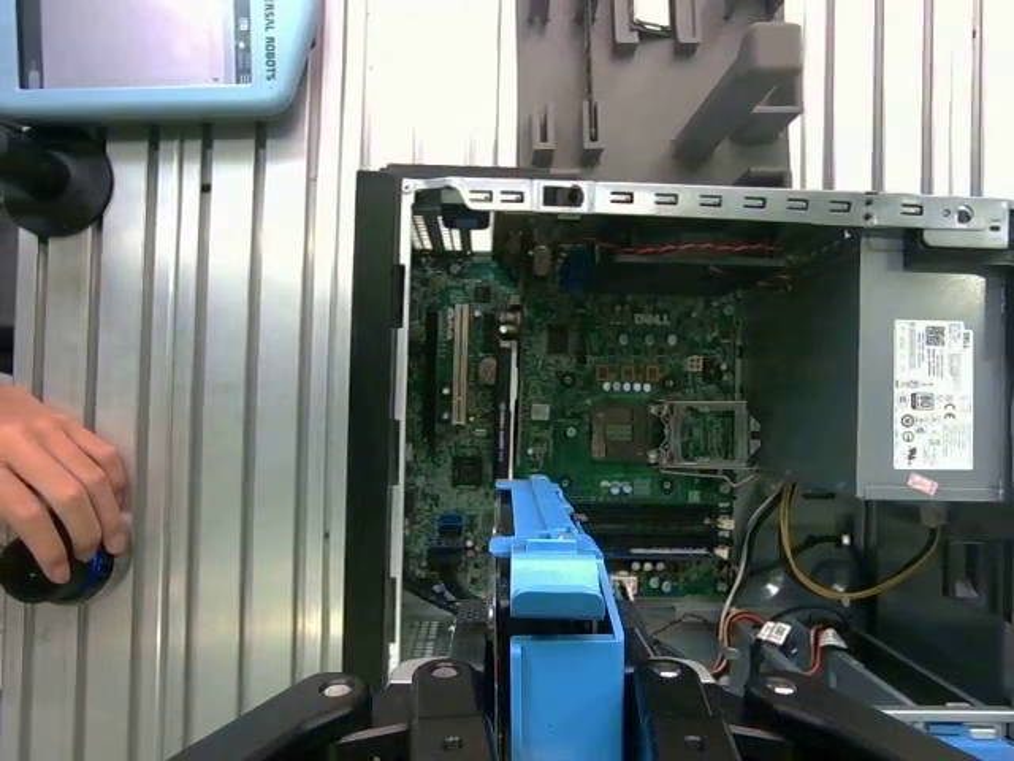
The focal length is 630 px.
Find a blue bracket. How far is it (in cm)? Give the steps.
Location: (564, 674)
Opposite edges: (512, 625), (618, 613)
Span in the image = √((618 - 512)² + (625 - 613)²) = 107 px
Physical span ≈ 2.1 cm
Depth = focal length × physical span / span in the image = 630 × 2.1 / 107 = 12.4 cm
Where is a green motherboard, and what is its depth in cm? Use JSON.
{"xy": [596, 371], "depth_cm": 45.2}
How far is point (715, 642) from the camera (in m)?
0.453
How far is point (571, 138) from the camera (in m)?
0.470
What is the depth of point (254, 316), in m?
0.473
